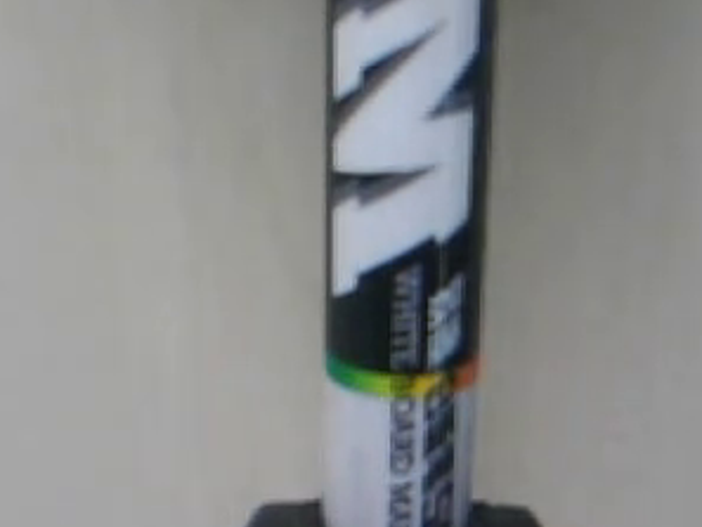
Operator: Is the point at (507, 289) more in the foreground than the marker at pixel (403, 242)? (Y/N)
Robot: N
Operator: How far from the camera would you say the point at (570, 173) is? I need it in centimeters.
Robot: 14.3 cm, roughly.
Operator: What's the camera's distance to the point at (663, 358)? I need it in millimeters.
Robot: Roughly 154 mm.
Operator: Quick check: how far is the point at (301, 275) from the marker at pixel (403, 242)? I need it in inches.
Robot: They're about 2.4 in apart.
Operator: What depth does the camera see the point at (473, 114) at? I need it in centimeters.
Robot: The point at (473, 114) sits about 8.8 cm away.
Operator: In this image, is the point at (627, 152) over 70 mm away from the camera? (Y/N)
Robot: Y
